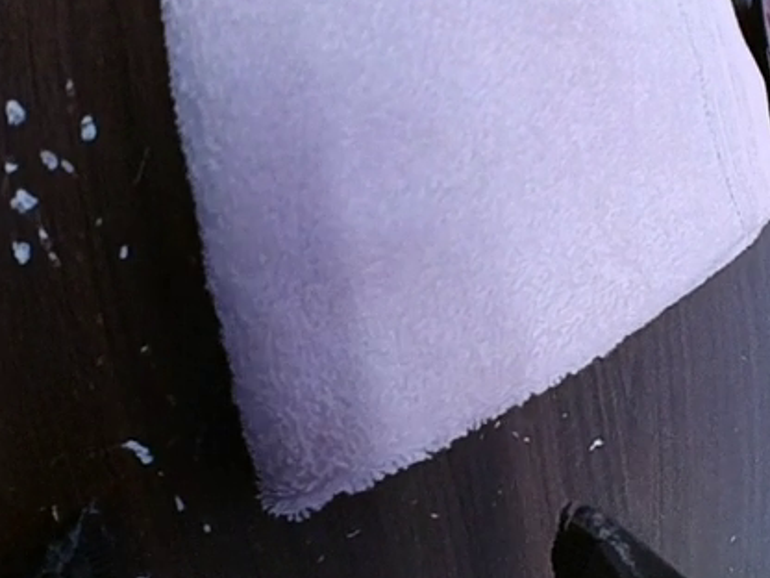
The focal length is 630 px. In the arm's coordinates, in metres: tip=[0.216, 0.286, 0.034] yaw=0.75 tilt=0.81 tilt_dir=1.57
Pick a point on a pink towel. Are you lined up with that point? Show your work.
Pink towel: pixel (472, 97)
Going straight down, the gripper lands at: (287, 523)
Offset right in the image ≈ 0.047 m
Offset up in the image ≈ 0.085 m
Image right, in the arm's axes = (cos(yaw), sin(yaw)) = (cos(0.75), sin(0.75)) = (0.732, 0.682)
Image up, in the arm's axes = (-sin(yaw), cos(yaw)) = (-0.682, 0.732)
Move = offset right * image right + offset up * image up = 0.047 * (0.732, 0.682) + 0.085 * (-0.682, 0.732) = (-0.024, 0.094) m
Goal = tip + move = (0.216, 0.286) + (-0.024, 0.094) = (0.192, 0.380) m
Length of the move = sqrt((-0.024)^2 + 0.094^2) = 0.097 m
Lined up (within 0.02 m)? 0.097 >= 0.02, so no
